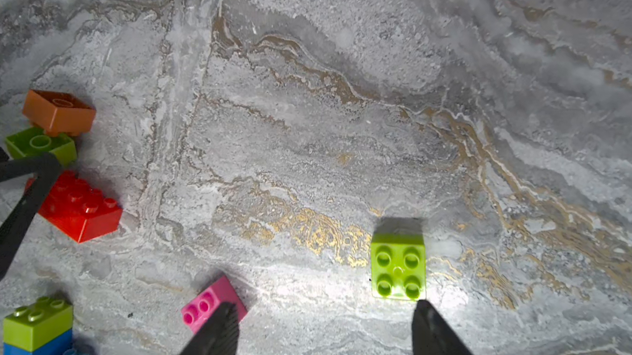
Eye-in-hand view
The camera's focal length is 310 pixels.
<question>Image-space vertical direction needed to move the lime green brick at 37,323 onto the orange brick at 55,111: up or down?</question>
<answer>up</answer>
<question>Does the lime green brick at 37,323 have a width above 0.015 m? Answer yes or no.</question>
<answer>yes</answer>
